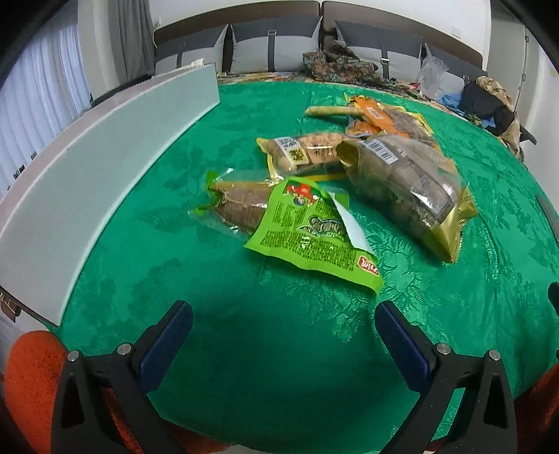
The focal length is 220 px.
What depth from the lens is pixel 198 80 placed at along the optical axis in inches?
11.41

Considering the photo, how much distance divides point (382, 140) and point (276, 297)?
0.146 metres

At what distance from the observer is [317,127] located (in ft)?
0.948

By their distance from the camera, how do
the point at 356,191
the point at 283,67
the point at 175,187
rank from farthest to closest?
1. the point at 283,67
2. the point at 175,187
3. the point at 356,191

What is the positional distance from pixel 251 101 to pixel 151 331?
1.490 feet

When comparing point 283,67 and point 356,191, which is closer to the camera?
point 356,191

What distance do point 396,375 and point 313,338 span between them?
0.060 metres

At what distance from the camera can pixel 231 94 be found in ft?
1.463

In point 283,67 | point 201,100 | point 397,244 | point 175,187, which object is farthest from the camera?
point 283,67

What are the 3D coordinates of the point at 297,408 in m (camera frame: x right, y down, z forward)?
(0.009, 0.095, 0.092)

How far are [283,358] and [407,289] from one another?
9.8cm

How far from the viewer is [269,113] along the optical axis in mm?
332

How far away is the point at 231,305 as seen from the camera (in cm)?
13.2

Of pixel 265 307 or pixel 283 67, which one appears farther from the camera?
pixel 283 67

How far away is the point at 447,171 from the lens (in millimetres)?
134

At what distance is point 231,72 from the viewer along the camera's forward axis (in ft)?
3.505

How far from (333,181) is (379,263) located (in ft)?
0.307

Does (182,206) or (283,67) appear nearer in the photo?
(182,206)

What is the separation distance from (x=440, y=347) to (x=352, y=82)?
3.711 feet

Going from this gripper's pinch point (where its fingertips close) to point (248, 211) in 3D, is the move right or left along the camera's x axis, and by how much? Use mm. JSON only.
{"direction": "left", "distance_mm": 24}

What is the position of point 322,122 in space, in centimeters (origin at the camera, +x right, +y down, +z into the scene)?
(6.5, -18.3, 30.2)

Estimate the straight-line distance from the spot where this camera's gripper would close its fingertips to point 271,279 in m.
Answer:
0.016

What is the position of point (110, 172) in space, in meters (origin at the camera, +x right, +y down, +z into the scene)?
(-0.189, -0.072, 0.173)

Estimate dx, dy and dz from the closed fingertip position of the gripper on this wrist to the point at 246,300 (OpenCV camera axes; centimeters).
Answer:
(-2.3, 0.5, 0.4)

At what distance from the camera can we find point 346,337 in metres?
0.118

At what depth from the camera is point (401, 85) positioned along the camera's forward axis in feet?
2.723

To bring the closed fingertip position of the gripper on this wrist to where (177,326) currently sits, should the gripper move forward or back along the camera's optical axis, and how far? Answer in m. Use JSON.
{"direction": "back", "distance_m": 0.039}
